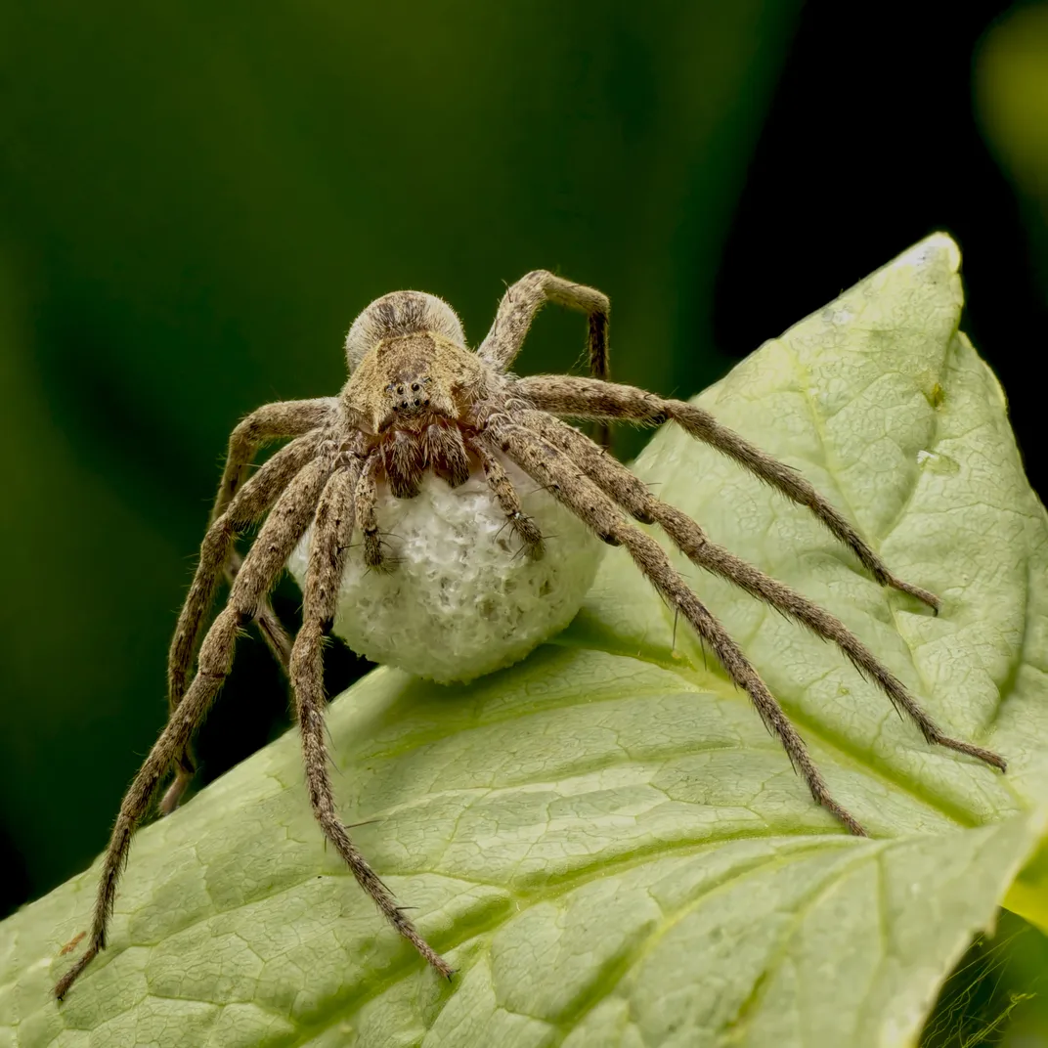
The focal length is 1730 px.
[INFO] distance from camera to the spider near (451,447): 2.0 in
